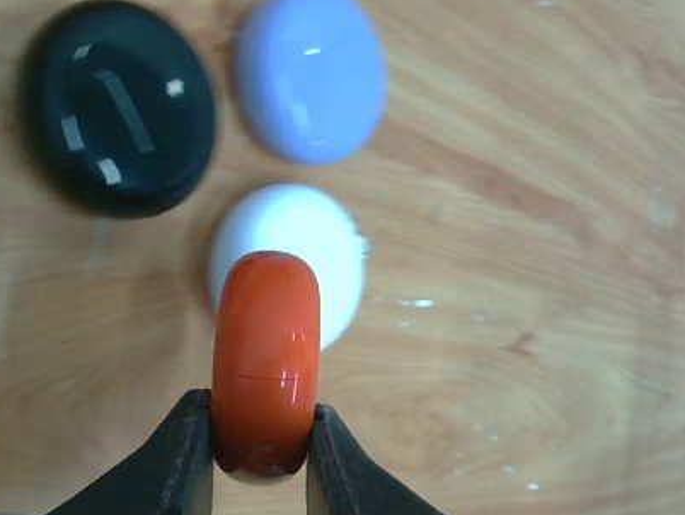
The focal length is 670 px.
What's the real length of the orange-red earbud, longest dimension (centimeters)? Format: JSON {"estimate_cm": 4.2}
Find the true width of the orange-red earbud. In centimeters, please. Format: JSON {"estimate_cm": 1.9}
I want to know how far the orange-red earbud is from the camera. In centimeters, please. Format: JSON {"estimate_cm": 12.2}
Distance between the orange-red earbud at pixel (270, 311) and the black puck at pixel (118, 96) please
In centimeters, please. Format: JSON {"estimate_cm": 6.2}
